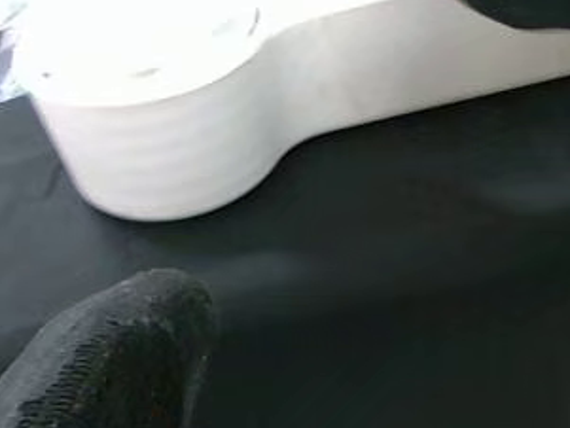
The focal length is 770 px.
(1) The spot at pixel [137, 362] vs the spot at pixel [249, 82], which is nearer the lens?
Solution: the spot at pixel [137, 362]
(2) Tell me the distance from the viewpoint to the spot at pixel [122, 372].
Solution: around 8.0 cm
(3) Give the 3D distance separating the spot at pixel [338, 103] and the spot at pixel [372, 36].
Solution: around 2.5 cm
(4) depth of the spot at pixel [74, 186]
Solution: around 25.6 cm
